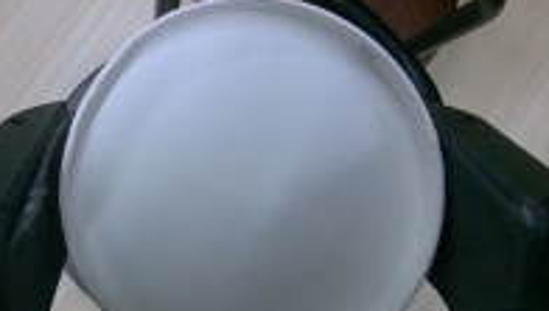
* **pixel (x=547, y=278) camera depth:** 7.6 centimetres
* **closest to lens, pixel (x=225, y=161) or pixel (x=404, y=29):** Pixel (x=225, y=161)
* **greater camera distance (pixel (x=446, y=23), pixel (x=351, y=82)):** Pixel (x=446, y=23)
* **pixel (x=404, y=29)–pixel (x=373, y=121) distance:** 17.2 centimetres
* **depth at pixel (x=435, y=219):** 8.7 centimetres
* **pixel (x=351, y=82) / pixel (x=547, y=278) distance:** 3.2 centimetres
* **pixel (x=373, y=121) distance from viewpoint:** 8.5 centimetres
